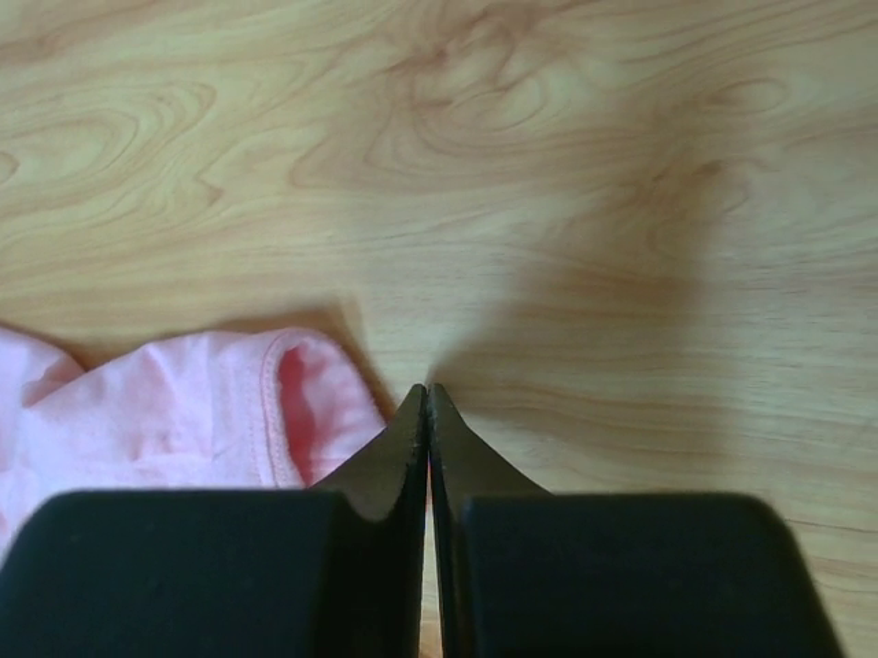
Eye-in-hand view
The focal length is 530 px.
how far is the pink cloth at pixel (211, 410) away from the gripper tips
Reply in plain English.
The pink cloth at pixel (211, 410) lies roughly 7.1 centimeters from the fingertips.
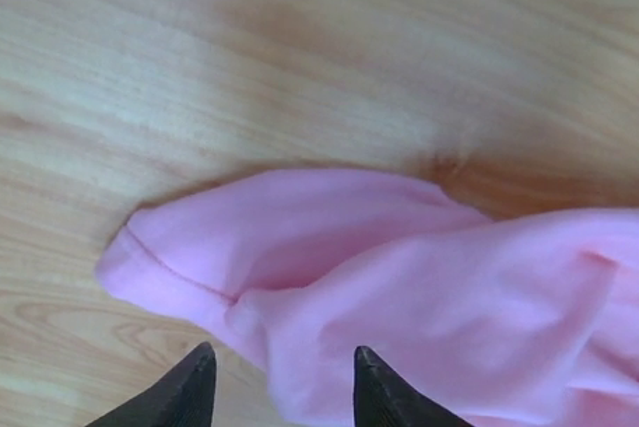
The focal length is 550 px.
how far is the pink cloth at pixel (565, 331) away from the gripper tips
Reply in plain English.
The pink cloth at pixel (565, 331) lies roughly 12.7 centimeters from the fingertips.
